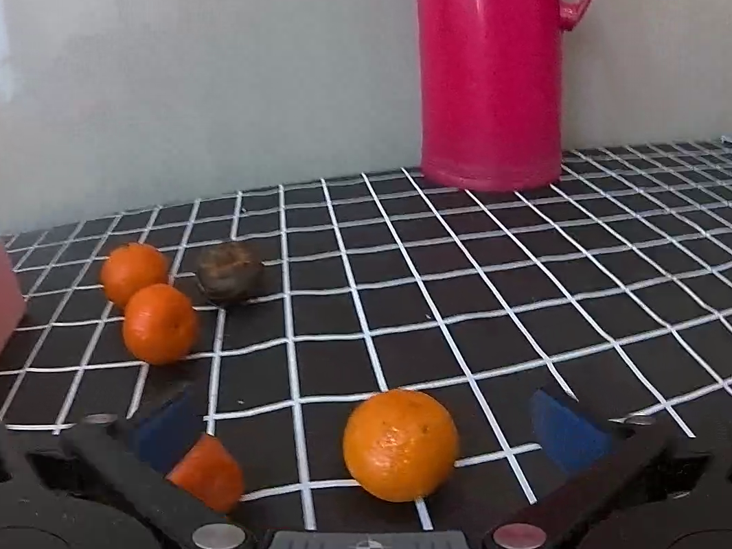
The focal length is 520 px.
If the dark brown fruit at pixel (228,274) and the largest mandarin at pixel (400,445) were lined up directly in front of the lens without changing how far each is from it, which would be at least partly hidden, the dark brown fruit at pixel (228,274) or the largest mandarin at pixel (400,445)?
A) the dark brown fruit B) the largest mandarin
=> A
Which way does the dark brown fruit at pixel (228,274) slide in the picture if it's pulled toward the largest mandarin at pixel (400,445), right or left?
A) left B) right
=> B
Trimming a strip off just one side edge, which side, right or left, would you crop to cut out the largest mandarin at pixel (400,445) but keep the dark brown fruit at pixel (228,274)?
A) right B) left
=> A
